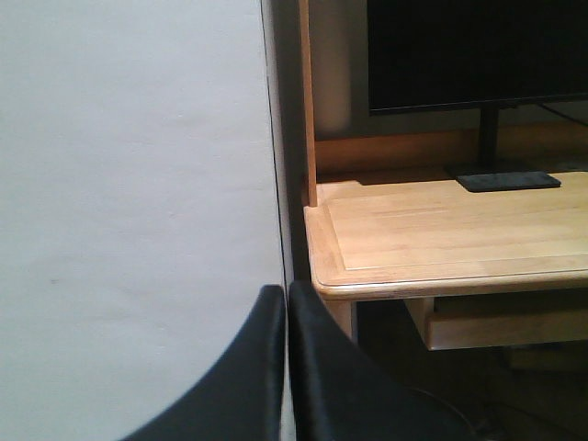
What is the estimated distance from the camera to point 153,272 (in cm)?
90.0

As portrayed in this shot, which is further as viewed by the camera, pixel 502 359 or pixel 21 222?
pixel 502 359

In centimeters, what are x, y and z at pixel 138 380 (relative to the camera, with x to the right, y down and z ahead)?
(-31.7, 38.8, 99.3)

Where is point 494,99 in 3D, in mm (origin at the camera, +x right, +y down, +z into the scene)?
(394, -191, 867)

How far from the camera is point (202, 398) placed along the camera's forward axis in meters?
0.070

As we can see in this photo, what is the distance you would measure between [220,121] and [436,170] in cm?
50.3

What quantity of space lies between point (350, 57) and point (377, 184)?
29.8 cm

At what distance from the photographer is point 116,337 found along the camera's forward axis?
3.121 feet

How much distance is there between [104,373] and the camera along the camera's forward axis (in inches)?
38.71

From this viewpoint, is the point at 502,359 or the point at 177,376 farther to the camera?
the point at 502,359

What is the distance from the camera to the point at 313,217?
81.6 centimetres

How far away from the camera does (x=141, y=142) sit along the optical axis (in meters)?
0.811

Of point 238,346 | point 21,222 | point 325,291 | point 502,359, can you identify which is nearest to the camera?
point 238,346

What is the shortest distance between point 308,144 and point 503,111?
0.518m

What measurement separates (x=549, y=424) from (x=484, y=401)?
6.55 inches

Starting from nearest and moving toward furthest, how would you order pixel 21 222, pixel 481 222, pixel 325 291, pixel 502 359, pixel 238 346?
pixel 238 346 → pixel 325 291 → pixel 481 222 → pixel 21 222 → pixel 502 359

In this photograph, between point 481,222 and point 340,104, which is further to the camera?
point 340,104

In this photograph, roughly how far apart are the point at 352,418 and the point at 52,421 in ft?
3.918

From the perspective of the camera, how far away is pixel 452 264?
2.014 feet

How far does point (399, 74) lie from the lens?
84.9cm

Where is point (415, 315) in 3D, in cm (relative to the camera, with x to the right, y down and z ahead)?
(17.6, 15.5, 62.0)

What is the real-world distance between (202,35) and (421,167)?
56.4cm

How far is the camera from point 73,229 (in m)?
0.867
